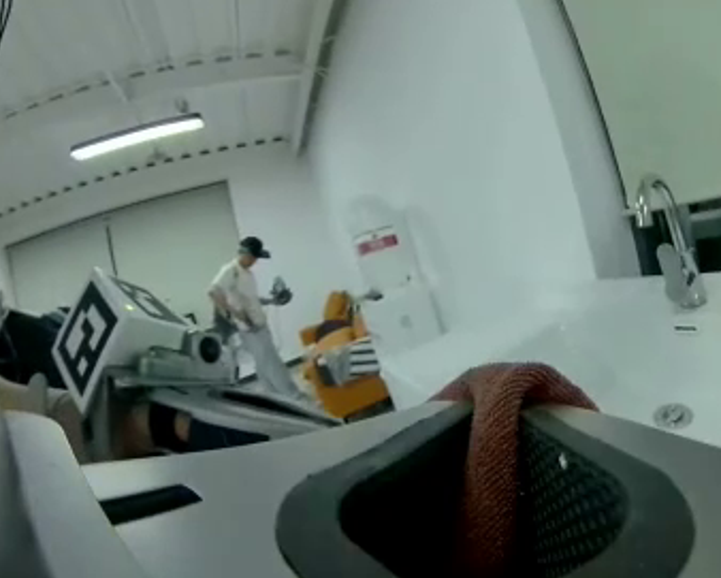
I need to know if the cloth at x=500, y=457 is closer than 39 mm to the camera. no
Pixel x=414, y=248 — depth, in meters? 1.648 m
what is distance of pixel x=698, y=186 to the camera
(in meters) 0.425 m
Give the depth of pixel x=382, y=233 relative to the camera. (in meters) 1.543 m
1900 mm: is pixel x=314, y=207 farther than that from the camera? yes
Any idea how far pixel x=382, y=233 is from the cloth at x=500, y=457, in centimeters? 149.3 cm
